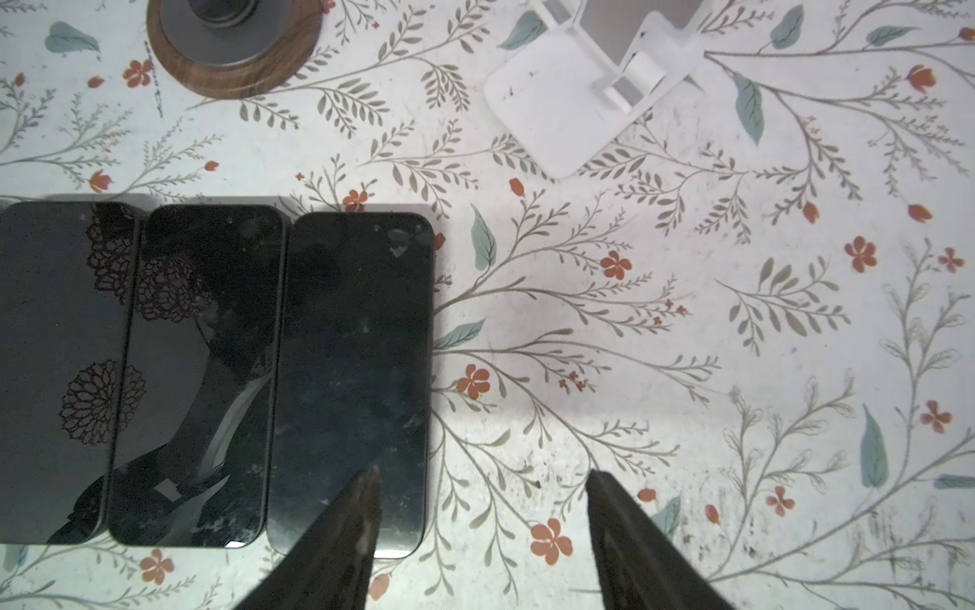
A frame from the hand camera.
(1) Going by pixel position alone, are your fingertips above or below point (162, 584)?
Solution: above
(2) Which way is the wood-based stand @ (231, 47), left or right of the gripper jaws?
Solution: left
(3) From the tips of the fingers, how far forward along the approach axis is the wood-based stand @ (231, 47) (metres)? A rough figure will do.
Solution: 0.16 metres
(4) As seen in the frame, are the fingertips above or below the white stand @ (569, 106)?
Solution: below
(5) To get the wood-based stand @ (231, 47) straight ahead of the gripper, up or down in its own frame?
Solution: up
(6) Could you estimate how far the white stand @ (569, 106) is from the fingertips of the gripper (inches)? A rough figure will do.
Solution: 7 inches
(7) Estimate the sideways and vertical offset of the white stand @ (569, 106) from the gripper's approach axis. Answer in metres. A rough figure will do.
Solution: 0.05 metres to the right; 0.09 metres up
